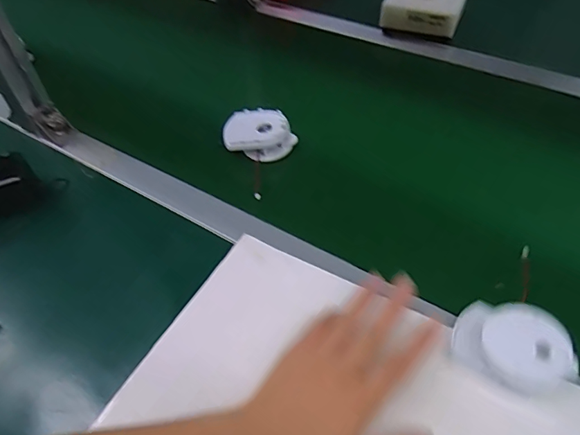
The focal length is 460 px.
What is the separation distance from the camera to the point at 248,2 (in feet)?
2.739

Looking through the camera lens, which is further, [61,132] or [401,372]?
[61,132]

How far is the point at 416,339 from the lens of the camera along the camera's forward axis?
1.161 feet

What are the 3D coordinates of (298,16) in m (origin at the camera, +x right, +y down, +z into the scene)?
(0.016, -0.373, 0.854)

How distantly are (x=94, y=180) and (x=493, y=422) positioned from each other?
48.2 cm

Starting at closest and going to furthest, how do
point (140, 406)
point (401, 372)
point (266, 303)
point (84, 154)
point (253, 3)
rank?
1. point (401, 372)
2. point (140, 406)
3. point (266, 303)
4. point (84, 154)
5. point (253, 3)

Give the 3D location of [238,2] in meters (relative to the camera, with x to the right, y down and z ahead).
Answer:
(-0.098, -0.406, 0.864)

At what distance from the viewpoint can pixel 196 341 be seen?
1.381 feet

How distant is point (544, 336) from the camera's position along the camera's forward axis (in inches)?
14.21

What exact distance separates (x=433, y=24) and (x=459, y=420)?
573 millimetres

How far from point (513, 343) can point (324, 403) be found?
0.156 meters

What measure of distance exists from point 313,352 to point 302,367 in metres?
0.015

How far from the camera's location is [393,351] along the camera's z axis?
1.164 feet

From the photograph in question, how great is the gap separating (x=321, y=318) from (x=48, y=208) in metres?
0.334

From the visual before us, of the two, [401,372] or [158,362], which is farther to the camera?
[158,362]

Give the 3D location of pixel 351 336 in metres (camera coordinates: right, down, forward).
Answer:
(0.049, 0.094, 0.364)

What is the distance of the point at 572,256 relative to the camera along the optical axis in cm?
68.7

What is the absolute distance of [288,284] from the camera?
0.451 metres

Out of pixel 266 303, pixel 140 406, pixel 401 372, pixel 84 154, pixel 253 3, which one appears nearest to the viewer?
pixel 401 372

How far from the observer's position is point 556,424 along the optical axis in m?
0.373

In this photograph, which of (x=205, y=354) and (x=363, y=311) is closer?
(x=363, y=311)

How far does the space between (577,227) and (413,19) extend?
0.401m

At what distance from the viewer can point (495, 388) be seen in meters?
0.399
